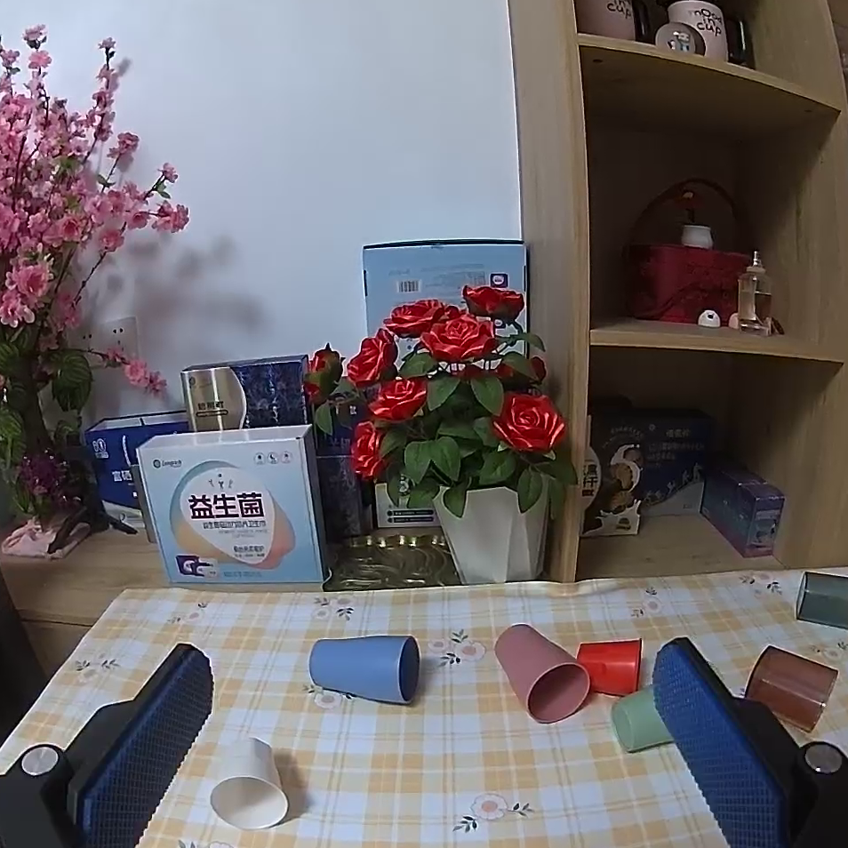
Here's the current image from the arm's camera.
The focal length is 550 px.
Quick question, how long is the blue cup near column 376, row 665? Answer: 4.7 in, roughly.
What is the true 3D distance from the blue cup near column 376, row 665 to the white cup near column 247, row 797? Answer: ~7.4 in
